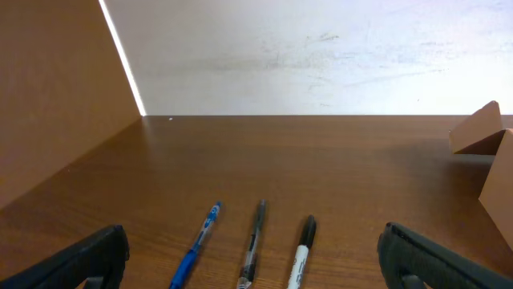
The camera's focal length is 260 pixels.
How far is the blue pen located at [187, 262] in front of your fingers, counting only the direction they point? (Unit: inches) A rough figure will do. Approximately 5 in.
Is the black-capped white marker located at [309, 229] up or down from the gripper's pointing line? Go down.
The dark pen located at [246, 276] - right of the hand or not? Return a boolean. False
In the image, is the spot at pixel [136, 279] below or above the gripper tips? The spot at pixel [136, 279] appears below the gripper tips in the image.
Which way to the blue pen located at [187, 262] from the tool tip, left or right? Should be left.
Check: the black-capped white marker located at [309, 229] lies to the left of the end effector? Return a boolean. False
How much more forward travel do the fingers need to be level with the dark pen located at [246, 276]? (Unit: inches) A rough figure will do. Around 4 in forward.
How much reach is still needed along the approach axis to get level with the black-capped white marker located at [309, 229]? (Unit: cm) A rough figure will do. Around 16 cm to go.
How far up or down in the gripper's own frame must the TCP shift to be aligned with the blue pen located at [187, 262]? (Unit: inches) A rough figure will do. Go 7 in down.
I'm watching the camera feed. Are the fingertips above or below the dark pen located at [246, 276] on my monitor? The fingertips appear above the dark pen located at [246, 276] in the picture.
